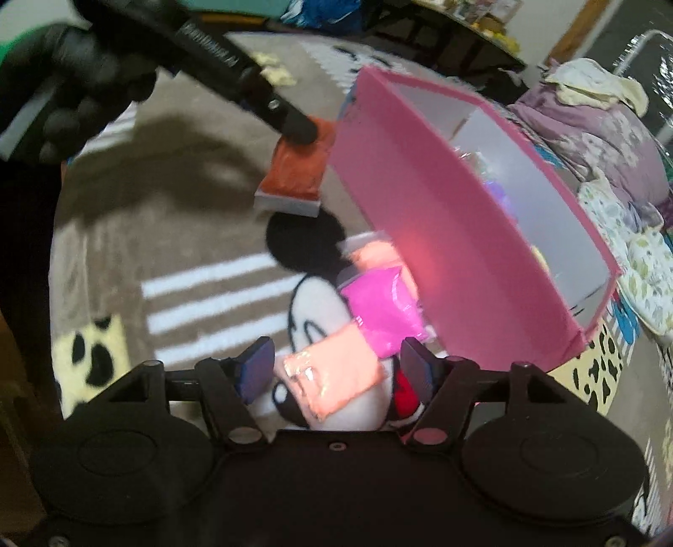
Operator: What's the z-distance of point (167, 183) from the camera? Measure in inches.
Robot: About 8.7 in from the camera.
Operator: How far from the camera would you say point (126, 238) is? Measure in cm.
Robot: I'd estimate 18.5 cm.
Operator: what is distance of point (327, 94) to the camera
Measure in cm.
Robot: Close to 39.3 cm.
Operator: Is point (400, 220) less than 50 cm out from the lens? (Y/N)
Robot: Y.
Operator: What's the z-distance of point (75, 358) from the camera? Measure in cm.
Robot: 13.2 cm from the camera.
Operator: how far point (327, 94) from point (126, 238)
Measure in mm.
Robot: Looks like 336 mm.
